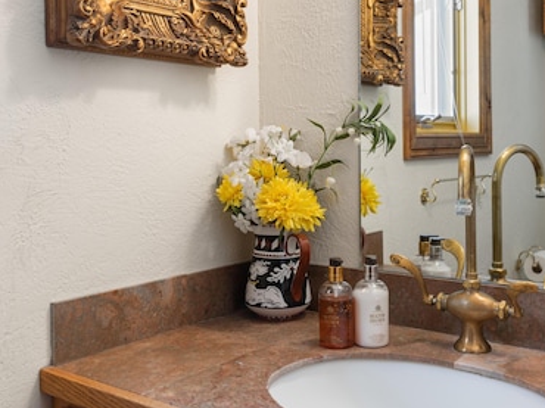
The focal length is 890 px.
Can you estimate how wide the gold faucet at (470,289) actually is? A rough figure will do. roughly 24 cm
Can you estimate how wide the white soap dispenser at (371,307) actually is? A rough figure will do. roughly 6 cm
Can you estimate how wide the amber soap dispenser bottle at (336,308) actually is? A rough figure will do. roughly 6 cm
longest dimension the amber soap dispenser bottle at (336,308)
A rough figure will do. Probably 16 cm.
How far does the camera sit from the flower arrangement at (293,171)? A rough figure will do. 184 cm.
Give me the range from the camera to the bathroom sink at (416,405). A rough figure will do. The bathroom sink at (416,405) sits about 152 cm away.
